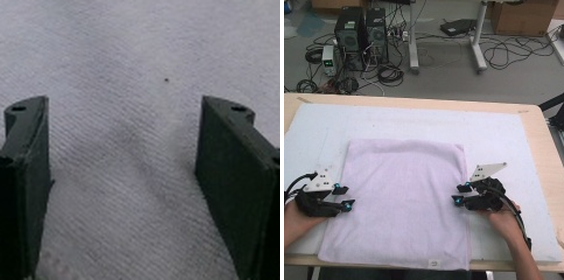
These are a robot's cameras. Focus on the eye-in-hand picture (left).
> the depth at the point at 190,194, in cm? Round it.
10 cm
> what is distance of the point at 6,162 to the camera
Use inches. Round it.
3 in
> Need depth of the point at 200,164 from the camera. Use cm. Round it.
10 cm
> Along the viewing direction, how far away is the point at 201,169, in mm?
100 mm
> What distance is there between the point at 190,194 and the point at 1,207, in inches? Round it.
2 in
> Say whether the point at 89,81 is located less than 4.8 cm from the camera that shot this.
nope
